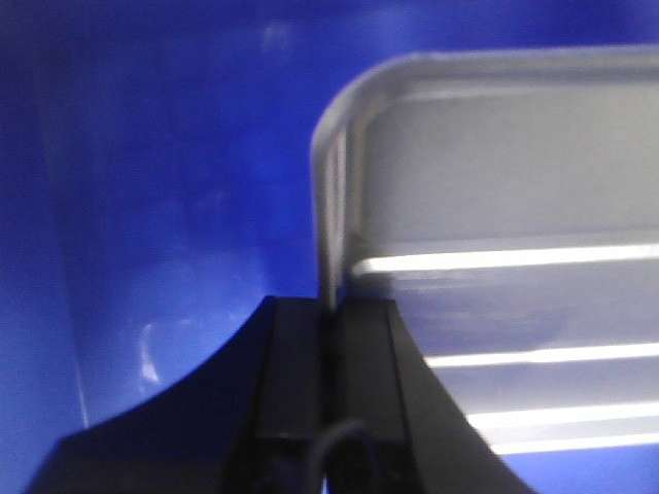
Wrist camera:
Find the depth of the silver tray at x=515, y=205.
12.4 centimetres.

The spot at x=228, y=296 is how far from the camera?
25.5 centimetres.

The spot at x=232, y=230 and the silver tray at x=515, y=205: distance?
15.7 centimetres.

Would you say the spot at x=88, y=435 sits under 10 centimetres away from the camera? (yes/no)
Yes.

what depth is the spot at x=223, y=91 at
24.9 centimetres.

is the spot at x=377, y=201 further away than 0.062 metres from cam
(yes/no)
Yes.

